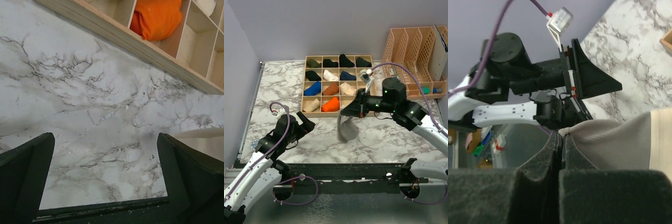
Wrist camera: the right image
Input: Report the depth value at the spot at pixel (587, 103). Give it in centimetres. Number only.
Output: 58.9
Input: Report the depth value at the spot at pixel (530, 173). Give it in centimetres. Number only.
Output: 7.1
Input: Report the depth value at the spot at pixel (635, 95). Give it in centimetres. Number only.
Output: 47.2
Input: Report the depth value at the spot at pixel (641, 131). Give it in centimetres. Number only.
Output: 17.0
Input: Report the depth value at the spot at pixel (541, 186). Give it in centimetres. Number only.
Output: 4.9
